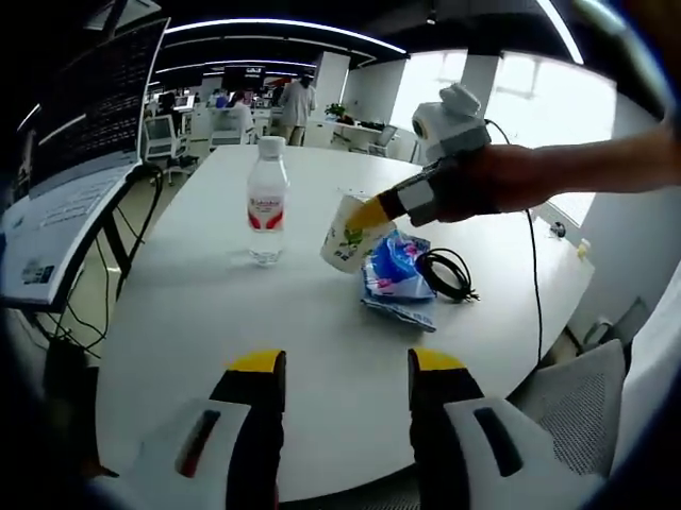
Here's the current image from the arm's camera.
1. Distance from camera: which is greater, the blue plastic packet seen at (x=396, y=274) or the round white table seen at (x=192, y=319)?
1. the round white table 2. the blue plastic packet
2. the blue plastic packet
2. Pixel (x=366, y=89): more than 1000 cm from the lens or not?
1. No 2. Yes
1. No
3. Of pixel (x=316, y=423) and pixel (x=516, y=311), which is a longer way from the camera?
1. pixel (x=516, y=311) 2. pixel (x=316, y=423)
1. pixel (x=516, y=311)
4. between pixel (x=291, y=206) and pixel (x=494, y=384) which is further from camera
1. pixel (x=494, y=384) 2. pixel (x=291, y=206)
2. pixel (x=291, y=206)
